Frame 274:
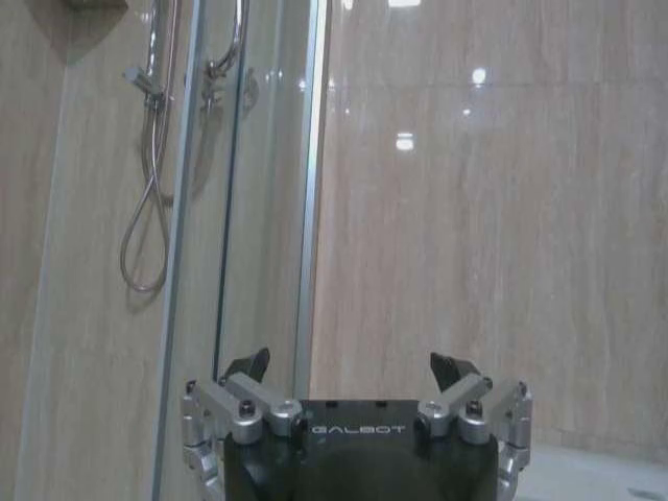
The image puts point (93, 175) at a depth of 93.4 cm.
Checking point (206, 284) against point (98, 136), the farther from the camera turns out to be point (98, 136).
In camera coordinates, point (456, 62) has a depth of 78.1 cm.
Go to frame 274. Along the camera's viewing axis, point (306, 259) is 76.6 cm out.
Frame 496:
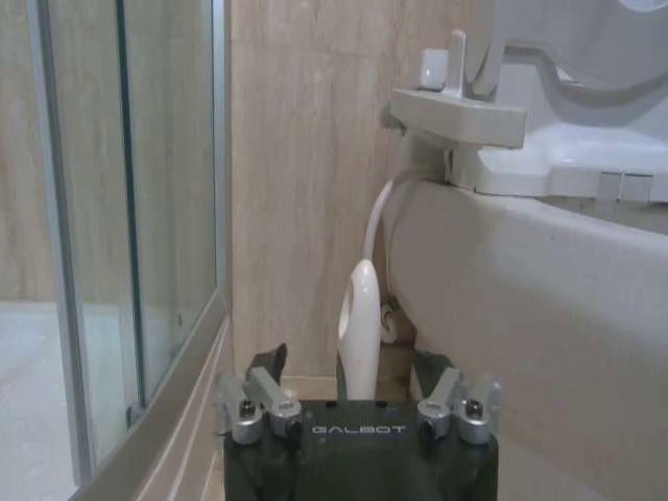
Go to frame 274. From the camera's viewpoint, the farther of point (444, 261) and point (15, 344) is point (15, 344).
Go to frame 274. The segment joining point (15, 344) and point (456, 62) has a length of 124.0 cm.
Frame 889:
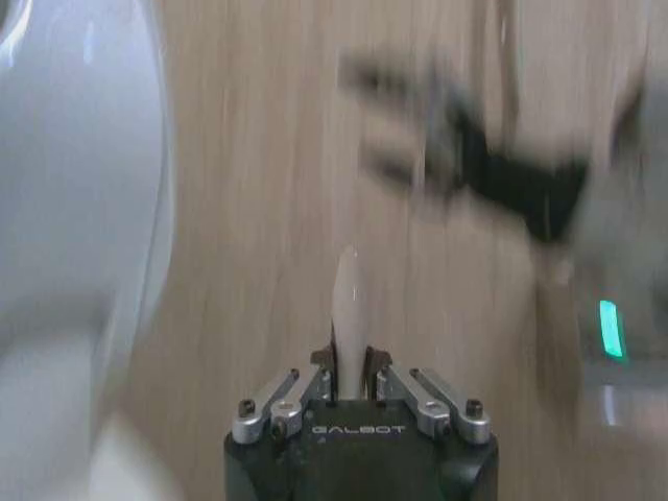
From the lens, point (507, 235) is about 46.5 cm away.
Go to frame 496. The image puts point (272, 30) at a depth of 71.6 cm.
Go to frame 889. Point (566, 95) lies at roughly 45.0 cm from the camera.
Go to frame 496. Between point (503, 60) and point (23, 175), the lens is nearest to point (503, 60).
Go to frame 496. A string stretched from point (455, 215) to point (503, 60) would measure 16.8 cm.
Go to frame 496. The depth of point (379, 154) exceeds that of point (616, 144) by 28.1 cm.
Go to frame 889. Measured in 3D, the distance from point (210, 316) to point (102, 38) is 38.9 cm.
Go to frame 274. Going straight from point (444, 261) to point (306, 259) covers 30.6 cm.
